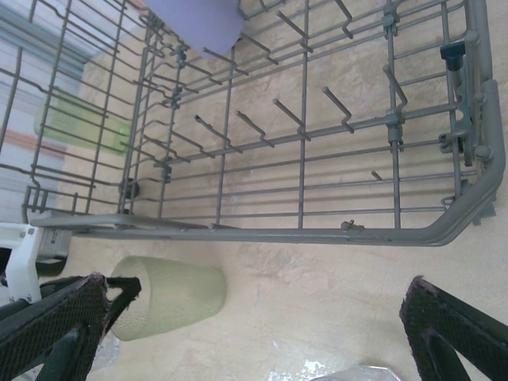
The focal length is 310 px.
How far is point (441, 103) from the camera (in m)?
0.284
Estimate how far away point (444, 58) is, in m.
0.185
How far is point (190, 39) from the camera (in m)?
0.388
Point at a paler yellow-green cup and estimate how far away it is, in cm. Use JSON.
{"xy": [182, 294], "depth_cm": 30.9}
